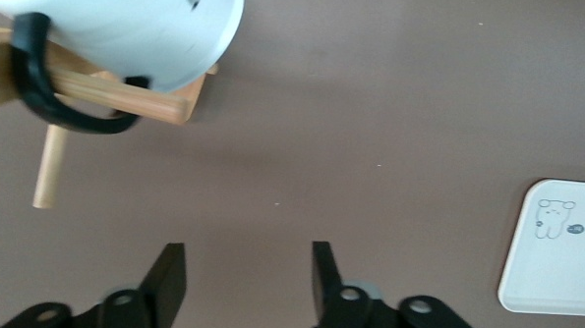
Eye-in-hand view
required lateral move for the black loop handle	left
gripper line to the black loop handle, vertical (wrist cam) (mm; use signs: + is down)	-97
